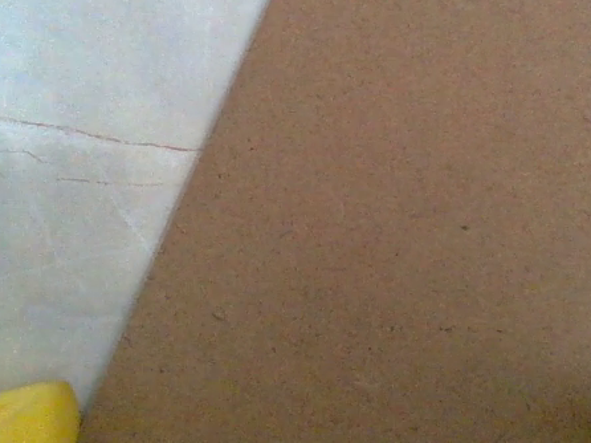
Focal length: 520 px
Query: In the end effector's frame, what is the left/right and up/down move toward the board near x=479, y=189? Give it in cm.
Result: 2.9 cm right, then 3.0 cm up
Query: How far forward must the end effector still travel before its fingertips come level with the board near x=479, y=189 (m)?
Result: 0.033 m
